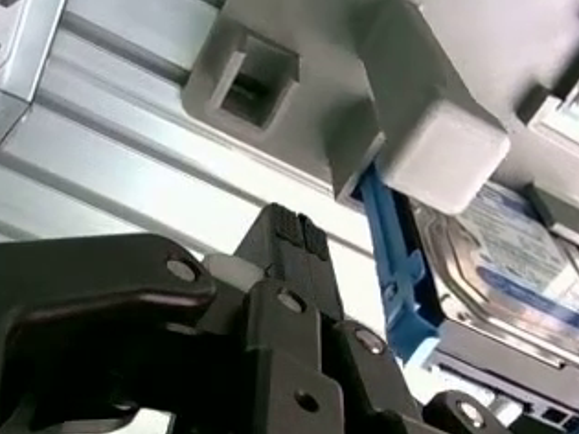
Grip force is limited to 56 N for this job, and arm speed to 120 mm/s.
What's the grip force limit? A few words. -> 56 N
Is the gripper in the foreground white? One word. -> Black
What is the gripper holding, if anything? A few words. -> Nothing, it seems
Measure how far point <495, 221> and point <223, 96> are from each other. -> 12.5 cm
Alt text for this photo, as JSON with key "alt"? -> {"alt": "A black robot gripper near a hard drive with a blue plastic bracket and grey parts around it"}
What's the camera depth reading for the disk at <517, 278>? -> 27.3 cm
Which is closer: point <21, 342>, point <223, 96>? -> point <21, 342>
Tell me the distance between the disk at <517, 278> and point <482, 309>. -> 4.2 cm
